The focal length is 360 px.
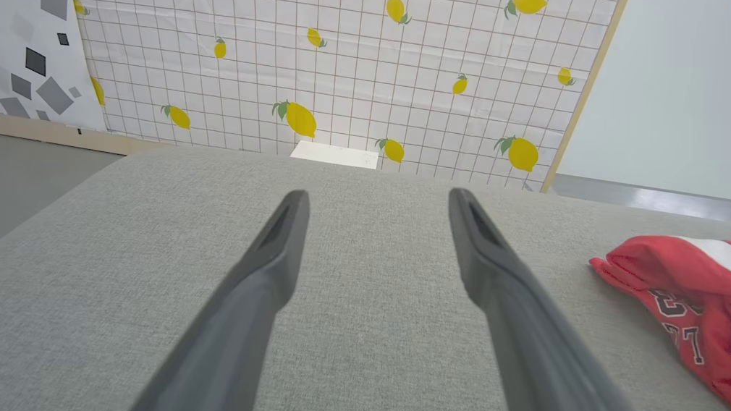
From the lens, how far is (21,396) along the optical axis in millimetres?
184

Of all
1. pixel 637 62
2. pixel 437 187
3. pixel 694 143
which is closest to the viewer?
pixel 437 187

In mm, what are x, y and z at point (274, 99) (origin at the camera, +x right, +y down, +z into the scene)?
(-235, -275, 885)

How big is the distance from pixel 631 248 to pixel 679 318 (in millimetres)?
55

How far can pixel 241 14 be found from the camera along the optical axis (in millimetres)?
772

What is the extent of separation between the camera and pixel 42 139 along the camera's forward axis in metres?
1.038

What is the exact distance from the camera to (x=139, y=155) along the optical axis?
0.438 meters

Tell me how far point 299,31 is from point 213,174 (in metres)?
0.543

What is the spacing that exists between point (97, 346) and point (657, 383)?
1.145 ft

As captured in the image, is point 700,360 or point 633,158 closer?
point 700,360

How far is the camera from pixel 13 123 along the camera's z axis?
1.017m

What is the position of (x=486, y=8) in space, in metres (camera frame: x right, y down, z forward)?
(0.259, -0.426, 0.724)

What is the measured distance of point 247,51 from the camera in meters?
0.820

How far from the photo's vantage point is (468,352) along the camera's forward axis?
0.765 feet

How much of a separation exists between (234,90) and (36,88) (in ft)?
1.964

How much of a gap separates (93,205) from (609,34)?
961 mm

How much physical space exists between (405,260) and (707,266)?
205 mm

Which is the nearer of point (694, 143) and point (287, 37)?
point (287, 37)

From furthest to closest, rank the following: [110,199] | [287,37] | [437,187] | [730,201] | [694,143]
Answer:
[730,201]
[694,143]
[287,37]
[437,187]
[110,199]

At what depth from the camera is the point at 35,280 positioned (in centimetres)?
24.7

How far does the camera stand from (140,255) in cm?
27.4

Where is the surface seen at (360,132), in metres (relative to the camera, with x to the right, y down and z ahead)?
(-0.016, -0.194, 0.916)

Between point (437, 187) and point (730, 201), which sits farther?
point (730, 201)
